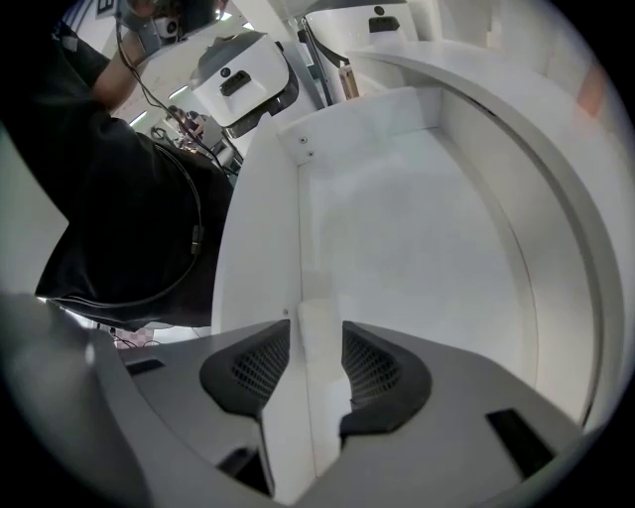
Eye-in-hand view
The open white drawer @ (397, 228) is how far from the camera in cm?
=> 17.0 cm
distance camera the point at (415, 230)
Report lengths in cm.
=> 16.0 cm
Estimate the camera's range to the point at (437, 233). Report lengths in cm.
=> 14.7 cm
From the camera's point of view, how much farther is the point at (394, 133) than the point at (439, 158) in cm?
=> 3.6 cm
camera to the point at (317, 207) distance pls
Report lengths in cm.
=> 22.8 cm
Estimate the camera's range to the point at (311, 202). Report lengths in cm.
=> 23.6 cm
Estimate how far from the lens the point at (238, 250) is. Report lengths in cm.
=> 11.9 cm
